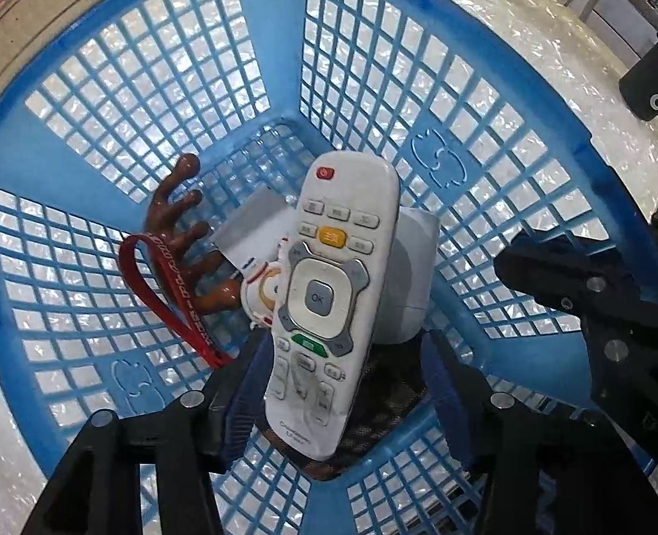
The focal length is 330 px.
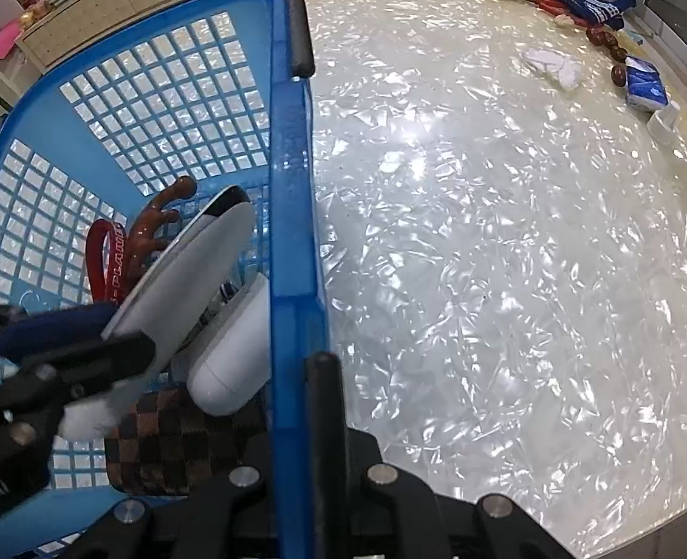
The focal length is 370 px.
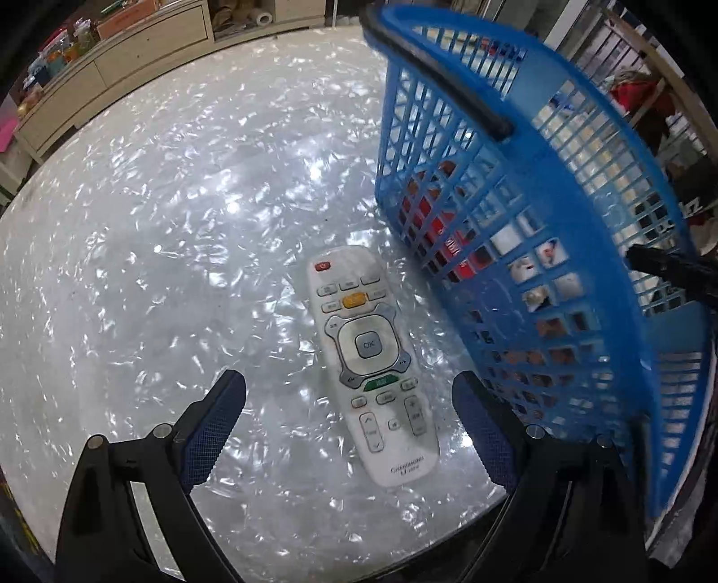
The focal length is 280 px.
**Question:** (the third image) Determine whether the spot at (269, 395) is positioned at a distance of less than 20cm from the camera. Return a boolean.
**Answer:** true

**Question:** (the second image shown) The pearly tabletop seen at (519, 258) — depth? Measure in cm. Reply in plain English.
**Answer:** The picture puts the pearly tabletop seen at (519, 258) at a depth of 22.4cm.

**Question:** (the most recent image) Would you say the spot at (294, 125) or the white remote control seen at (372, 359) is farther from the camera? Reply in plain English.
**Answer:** Depth comparison of the spot at (294, 125) and the white remote control seen at (372, 359): the farther is the spot at (294, 125).

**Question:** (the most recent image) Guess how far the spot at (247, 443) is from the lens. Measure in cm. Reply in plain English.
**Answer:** The depth of the spot at (247, 443) is 15.5cm.

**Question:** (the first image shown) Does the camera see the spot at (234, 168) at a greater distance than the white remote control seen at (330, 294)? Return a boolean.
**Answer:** true

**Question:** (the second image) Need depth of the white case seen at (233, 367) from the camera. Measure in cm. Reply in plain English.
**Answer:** From where the picture was taken, the white case seen at (233, 367) is about 15.1cm away.

